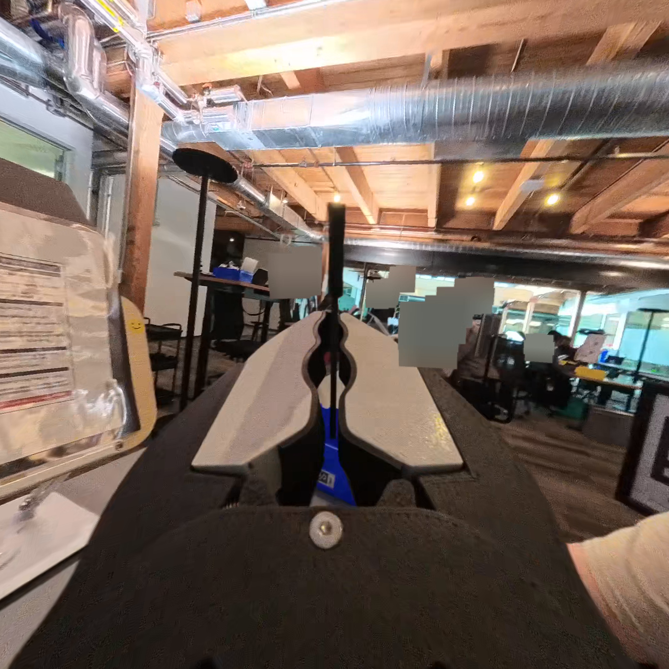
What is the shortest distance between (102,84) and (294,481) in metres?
3.911

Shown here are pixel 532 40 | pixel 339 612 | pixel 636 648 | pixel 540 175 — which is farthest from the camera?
pixel 540 175

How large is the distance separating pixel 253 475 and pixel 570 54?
3.849 meters

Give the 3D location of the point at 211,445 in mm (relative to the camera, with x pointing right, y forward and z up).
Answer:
(-30, 68, -27)

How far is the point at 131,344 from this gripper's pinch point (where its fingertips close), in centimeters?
43.7

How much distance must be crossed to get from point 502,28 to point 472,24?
0.181 meters

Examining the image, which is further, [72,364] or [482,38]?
[482,38]

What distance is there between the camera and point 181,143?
130.39 inches

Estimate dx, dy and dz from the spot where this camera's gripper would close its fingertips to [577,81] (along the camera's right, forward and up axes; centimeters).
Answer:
(154.7, 163.9, 160.2)

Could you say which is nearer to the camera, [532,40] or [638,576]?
[638,576]

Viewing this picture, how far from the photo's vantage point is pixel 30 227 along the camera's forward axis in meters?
0.340

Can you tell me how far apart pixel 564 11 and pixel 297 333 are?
2.627 meters

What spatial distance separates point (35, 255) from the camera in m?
0.342

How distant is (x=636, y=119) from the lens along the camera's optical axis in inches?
72.54

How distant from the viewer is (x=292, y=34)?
1976 millimetres

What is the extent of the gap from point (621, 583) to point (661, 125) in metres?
2.929

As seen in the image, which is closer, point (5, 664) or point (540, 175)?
point (5, 664)

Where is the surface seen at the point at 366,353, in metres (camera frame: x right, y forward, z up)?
(0.011, 0.100, -0.007)

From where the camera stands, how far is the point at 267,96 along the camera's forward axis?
3.240 meters

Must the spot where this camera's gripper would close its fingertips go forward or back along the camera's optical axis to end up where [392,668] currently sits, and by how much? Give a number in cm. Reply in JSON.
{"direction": "back", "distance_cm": 10.8}

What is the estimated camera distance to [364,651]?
1.48 inches

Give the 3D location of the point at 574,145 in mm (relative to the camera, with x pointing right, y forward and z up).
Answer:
(2819, 3294, 2222)

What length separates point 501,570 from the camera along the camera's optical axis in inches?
1.77

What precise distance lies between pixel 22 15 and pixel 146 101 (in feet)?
3.440

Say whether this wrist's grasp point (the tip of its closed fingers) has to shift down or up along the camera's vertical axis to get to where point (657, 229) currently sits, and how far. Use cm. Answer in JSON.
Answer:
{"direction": "up", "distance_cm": 173.9}

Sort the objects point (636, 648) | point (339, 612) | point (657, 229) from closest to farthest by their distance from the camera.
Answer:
point (339, 612) → point (636, 648) → point (657, 229)

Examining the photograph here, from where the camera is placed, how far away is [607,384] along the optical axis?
3.524 m
